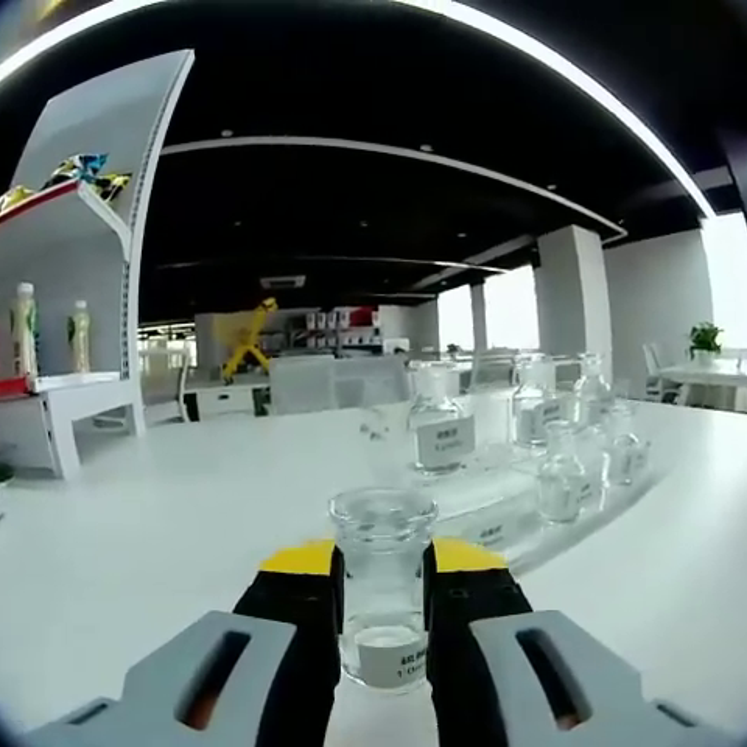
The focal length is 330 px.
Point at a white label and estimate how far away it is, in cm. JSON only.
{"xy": [445, 442], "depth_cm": 24.4}
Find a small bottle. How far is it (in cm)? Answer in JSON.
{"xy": [536, 403], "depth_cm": 28.0}
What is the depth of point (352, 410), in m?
0.958
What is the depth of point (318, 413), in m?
0.930
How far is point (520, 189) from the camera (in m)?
3.069
